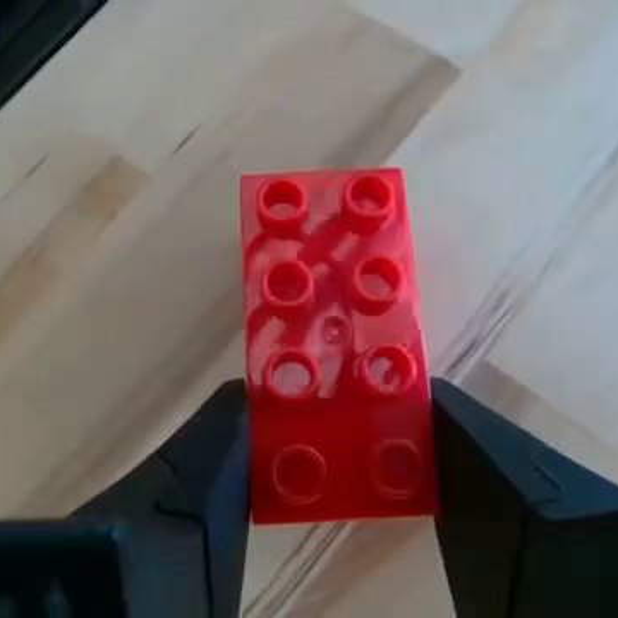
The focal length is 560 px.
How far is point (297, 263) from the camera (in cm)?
9.9
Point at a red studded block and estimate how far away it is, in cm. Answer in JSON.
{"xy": [335, 354], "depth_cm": 9.7}
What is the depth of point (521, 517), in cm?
6.1
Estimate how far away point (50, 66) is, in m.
0.15
